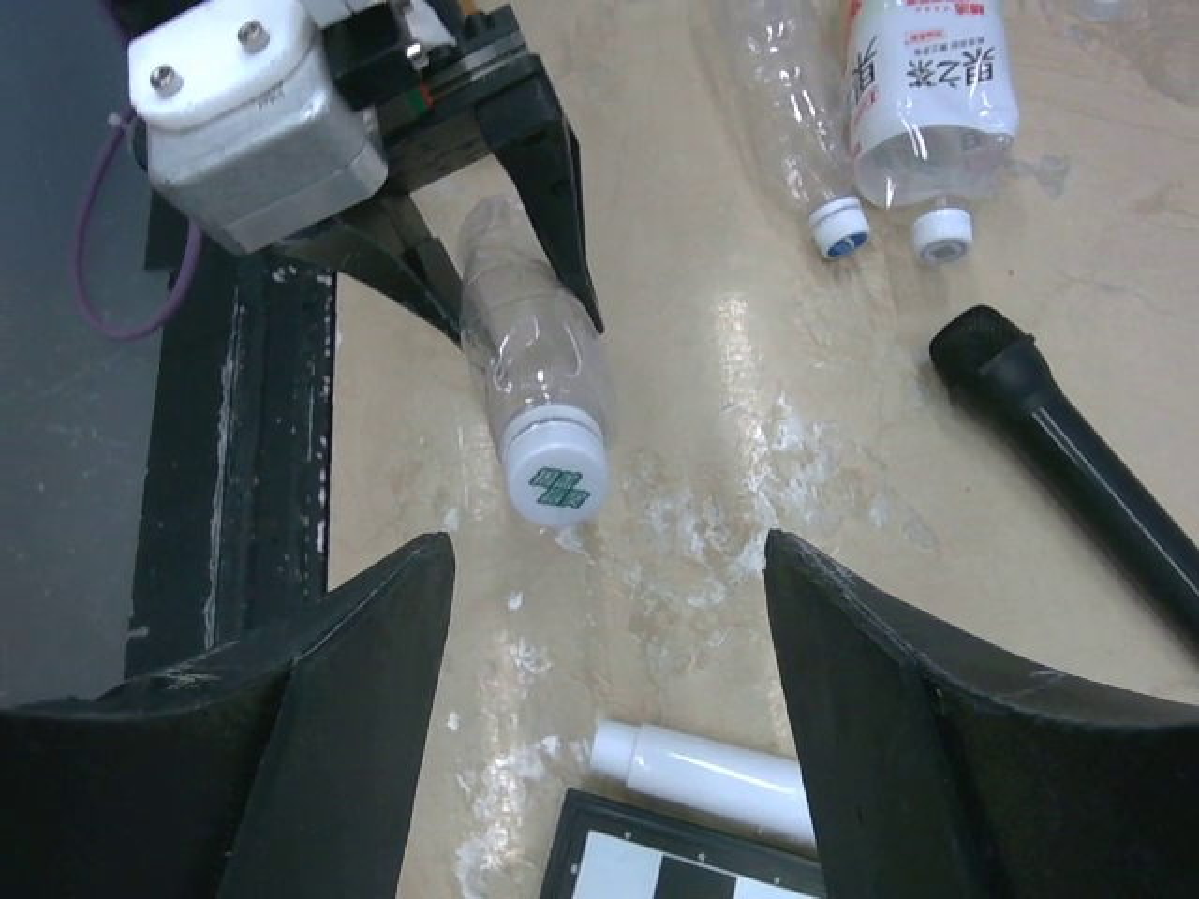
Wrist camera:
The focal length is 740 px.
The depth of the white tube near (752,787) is 339 millimeters.
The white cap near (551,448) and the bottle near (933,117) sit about 314 millimeters from each other.
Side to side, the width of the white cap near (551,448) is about 28 millimeters.
